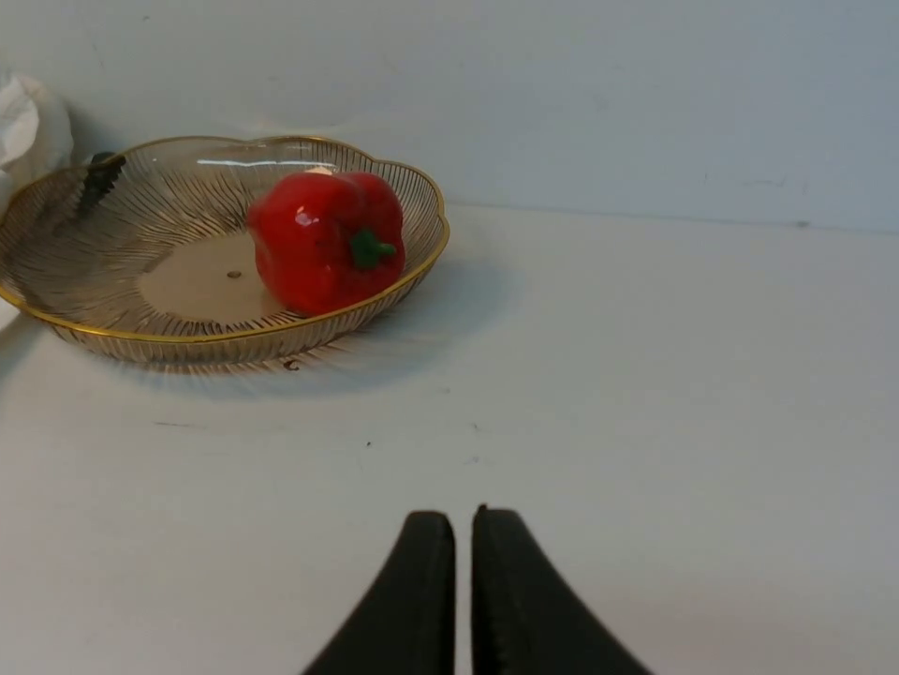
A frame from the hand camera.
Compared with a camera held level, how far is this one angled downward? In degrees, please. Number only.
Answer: 34
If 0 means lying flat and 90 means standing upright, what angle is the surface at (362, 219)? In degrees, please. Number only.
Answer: 62
